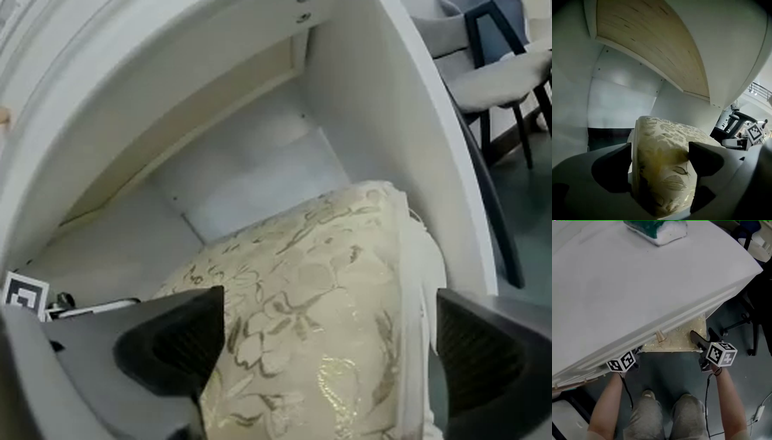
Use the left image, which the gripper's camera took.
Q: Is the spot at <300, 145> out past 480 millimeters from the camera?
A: yep
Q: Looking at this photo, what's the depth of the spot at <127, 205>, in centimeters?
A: 61.6 centimeters
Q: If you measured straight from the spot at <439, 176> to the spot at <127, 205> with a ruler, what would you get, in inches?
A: 29.9 inches
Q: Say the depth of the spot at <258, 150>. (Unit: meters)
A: 0.692 meters
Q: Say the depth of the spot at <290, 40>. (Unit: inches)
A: 9.5 inches
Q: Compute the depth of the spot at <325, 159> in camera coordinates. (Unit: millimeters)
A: 683 millimeters
